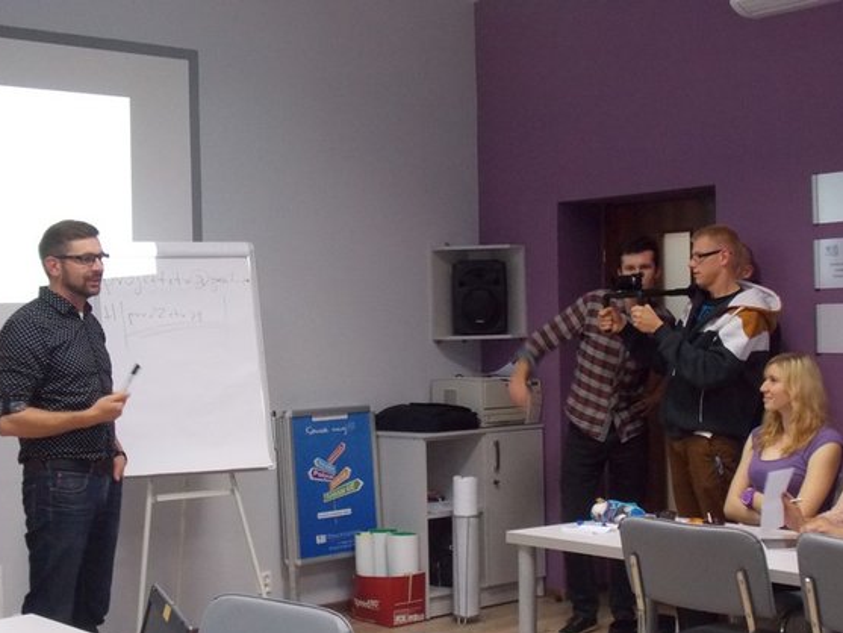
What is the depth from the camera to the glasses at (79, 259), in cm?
425.0
